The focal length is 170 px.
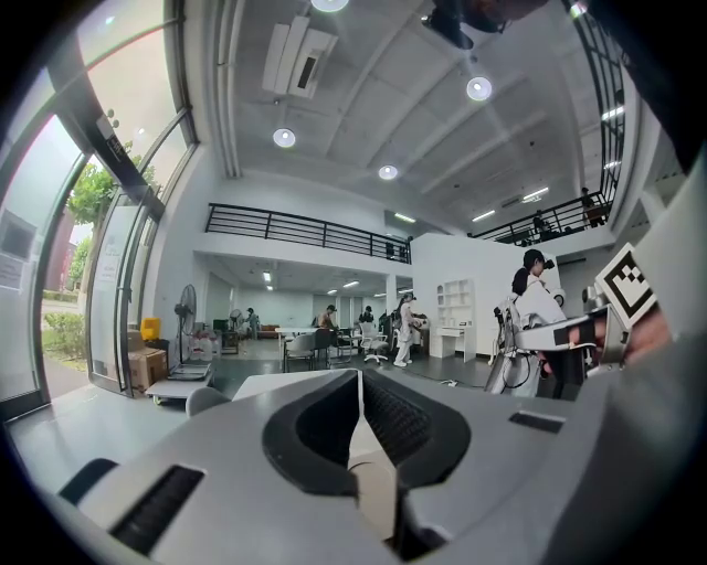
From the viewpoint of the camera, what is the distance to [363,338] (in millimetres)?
3407

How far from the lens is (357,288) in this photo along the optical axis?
6307mm

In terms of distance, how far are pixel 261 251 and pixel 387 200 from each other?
426.9 cm

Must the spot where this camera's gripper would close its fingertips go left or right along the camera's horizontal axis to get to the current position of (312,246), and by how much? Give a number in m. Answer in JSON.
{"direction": "left", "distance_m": 1.090}

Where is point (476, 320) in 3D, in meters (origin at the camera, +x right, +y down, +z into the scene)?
(2.718, 0.791, 3.219)

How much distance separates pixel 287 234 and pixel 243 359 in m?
3.294

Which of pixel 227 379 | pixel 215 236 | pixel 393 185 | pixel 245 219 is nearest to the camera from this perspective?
pixel 227 379

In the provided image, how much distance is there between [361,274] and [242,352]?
431.0cm

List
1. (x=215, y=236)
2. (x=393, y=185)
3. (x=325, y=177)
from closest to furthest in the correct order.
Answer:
(x=215, y=236) < (x=325, y=177) < (x=393, y=185)

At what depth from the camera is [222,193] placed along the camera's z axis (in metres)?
3.236

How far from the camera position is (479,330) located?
10.257ft

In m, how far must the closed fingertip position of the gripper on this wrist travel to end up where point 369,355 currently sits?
3.678

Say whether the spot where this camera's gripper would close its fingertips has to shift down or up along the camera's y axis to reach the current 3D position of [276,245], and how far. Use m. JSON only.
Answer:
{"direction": "up", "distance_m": 0.988}

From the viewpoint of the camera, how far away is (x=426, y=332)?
3.938 m

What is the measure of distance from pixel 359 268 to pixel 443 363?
3.013 metres

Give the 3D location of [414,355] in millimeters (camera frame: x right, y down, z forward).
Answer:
(1436, 1721, 3747)

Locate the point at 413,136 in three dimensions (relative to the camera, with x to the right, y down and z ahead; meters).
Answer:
(1.623, -4.202, 3.585)

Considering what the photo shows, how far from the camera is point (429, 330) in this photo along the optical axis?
392.2cm

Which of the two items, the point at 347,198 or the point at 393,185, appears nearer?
the point at 347,198

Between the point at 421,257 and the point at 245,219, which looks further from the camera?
the point at 421,257

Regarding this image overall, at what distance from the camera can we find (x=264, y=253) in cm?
345.4

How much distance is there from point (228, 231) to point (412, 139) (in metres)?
5.497

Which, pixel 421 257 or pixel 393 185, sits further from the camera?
pixel 393 185

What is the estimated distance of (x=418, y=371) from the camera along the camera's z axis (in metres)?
2.653

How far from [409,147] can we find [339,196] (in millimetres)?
2599

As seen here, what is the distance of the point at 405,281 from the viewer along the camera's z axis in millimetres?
5568

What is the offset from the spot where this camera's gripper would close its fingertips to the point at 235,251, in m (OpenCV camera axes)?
(-2.662, -0.819, 3.065)
